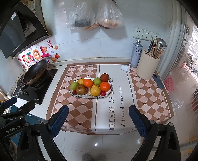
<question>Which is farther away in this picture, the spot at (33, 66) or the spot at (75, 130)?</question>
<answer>spot at (33, 66)</answer>
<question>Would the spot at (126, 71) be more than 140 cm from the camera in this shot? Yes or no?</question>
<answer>No</answer>
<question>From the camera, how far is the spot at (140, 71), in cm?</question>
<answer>51.9</answer>
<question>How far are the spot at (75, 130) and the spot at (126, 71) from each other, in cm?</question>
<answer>59.2</answer>
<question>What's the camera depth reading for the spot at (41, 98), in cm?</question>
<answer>47.7</answer>
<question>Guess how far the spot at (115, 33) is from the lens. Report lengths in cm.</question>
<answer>48.8</answer>
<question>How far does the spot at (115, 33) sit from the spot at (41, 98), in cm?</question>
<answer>78.0</answer>
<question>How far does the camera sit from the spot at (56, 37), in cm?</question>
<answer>50.3</answer>
